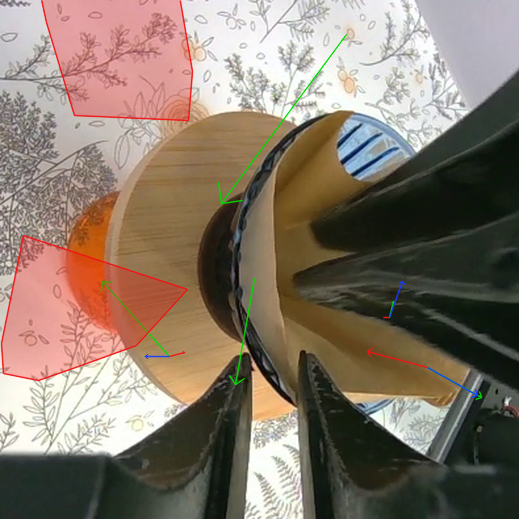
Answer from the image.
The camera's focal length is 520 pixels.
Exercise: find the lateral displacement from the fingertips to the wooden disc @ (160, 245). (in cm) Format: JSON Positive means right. {"right_cm": -3.8}
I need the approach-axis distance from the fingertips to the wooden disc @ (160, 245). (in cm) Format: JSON {"estimate_cm": 4.5}
